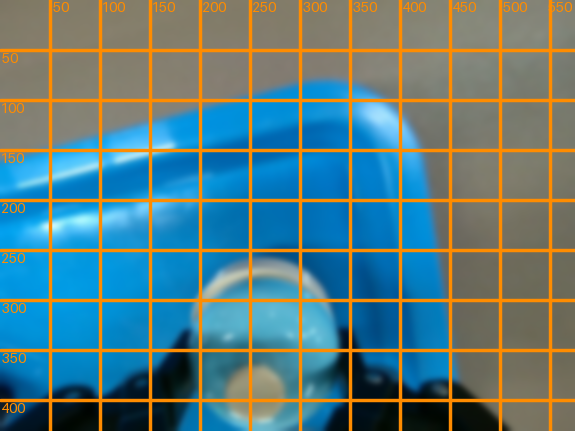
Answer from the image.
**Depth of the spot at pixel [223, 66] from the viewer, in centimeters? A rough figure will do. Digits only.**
15

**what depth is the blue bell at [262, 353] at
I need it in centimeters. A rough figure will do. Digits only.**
12

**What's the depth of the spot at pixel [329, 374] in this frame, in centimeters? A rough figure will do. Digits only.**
13

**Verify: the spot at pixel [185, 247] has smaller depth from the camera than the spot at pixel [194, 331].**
No

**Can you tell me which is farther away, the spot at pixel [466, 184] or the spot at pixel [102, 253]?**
spot at pixel [102, 253]

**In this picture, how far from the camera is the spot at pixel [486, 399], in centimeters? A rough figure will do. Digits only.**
17

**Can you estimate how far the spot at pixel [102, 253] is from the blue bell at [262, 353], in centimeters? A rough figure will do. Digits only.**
11

